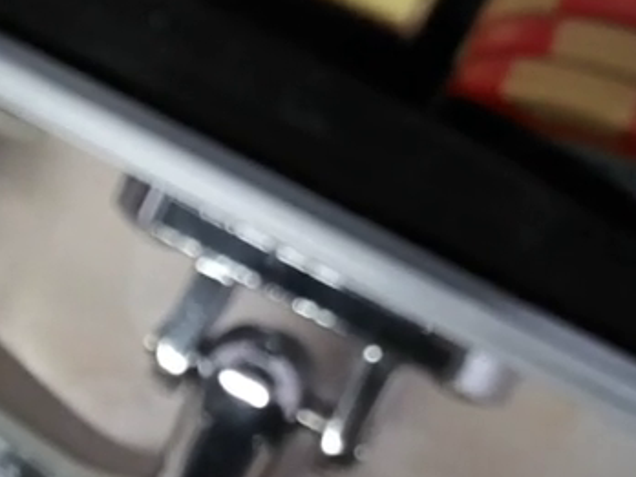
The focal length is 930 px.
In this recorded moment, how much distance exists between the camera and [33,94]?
0.070 metres

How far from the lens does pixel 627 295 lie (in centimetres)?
6.6

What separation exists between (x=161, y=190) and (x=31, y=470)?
38 mm

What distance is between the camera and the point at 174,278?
3.97 inches

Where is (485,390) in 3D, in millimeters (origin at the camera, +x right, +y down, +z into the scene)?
(13, 12, 72)

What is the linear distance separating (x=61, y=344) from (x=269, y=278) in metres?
0.040

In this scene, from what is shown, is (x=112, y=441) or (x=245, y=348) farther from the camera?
(x=112, y=441)

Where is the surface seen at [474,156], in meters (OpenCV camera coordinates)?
(0.011, -0.006, 0.063)

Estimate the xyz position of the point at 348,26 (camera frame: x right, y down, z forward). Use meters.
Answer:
(0.003, -0.018, 0.079)

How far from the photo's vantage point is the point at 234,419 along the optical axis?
7.5 cm

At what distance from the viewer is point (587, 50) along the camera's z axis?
6.2 centimetres

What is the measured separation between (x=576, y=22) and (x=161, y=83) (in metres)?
0.030

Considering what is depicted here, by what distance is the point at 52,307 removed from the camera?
0.331ft

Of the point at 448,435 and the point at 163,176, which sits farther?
the point at 448,435

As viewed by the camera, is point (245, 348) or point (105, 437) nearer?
point (245, 348)

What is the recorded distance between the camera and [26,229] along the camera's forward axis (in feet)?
0.333

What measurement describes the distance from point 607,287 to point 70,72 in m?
0.044

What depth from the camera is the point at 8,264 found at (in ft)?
0.332

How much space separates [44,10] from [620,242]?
0.149 feet

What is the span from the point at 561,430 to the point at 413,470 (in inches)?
0.66

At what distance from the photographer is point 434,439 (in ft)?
0.330
